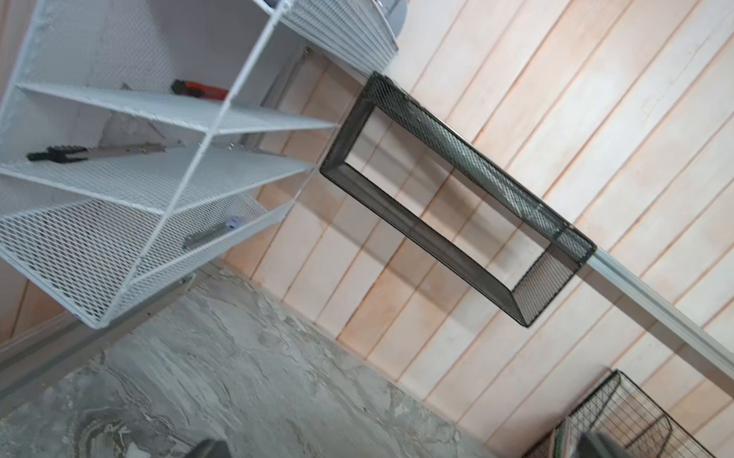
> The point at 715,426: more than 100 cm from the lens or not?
no
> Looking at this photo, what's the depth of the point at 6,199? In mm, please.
about 312 mm
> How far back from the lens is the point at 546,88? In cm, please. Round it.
about 51 cm
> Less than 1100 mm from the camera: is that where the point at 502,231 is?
yes
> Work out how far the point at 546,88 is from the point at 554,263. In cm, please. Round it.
about 24 cm
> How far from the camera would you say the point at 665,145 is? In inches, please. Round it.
about 20 in
